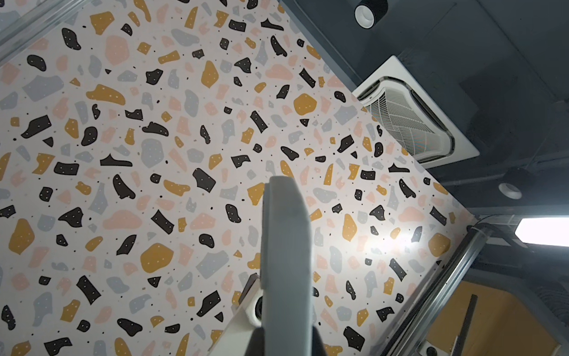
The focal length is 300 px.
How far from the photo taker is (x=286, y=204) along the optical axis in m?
0.07

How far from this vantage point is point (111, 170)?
656 millimetres

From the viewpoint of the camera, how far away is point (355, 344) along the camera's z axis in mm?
736

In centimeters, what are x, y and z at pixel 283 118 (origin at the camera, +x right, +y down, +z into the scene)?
(-0.3, -14.3, 78.7)

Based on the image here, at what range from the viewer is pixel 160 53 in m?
0.70

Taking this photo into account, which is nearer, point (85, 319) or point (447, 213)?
point (85, 319)

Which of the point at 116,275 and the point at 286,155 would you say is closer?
the point at 116,275

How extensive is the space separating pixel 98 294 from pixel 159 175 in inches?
9.96

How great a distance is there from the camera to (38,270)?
0.60m

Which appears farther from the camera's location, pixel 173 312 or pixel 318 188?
pixel 318 188

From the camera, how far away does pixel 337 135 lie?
2.698ft

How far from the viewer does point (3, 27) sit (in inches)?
23.01

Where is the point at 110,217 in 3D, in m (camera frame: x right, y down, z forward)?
(-0.370, 0.078, 0.645)

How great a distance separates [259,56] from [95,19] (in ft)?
1.23

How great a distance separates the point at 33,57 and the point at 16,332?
0.51m

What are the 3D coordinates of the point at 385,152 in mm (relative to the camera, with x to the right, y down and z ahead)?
(280, -65, 848)

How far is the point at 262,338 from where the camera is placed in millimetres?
88

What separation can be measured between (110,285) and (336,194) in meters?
0.55

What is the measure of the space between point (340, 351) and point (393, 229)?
1.016ft

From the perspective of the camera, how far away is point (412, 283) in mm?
790
